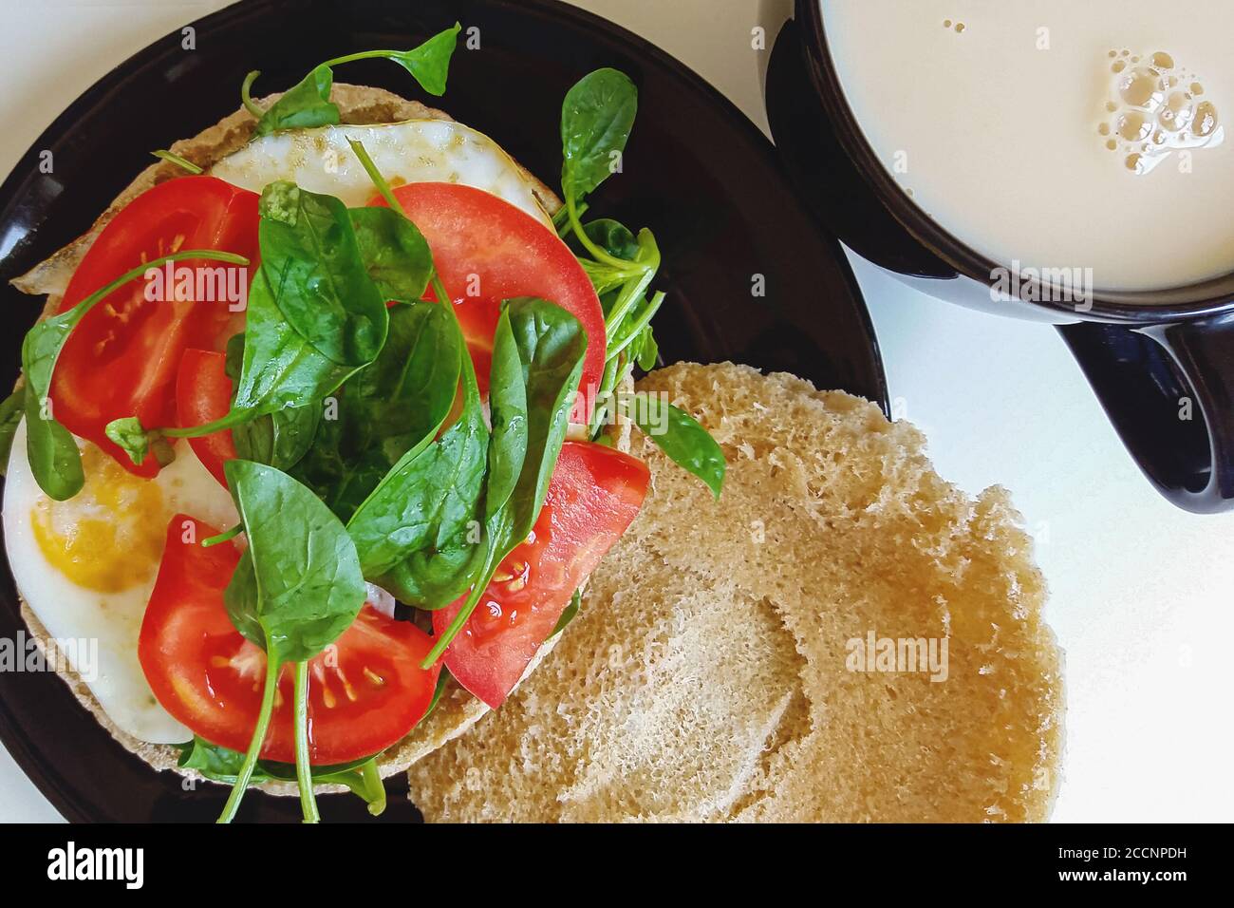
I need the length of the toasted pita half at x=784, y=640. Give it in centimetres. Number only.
12.1
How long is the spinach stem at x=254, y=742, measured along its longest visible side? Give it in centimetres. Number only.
2.6
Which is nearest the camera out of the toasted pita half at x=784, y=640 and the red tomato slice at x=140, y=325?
red tomato slice
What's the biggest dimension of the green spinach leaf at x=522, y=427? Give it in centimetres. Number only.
5.8
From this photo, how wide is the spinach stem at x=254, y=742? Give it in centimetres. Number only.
0.2
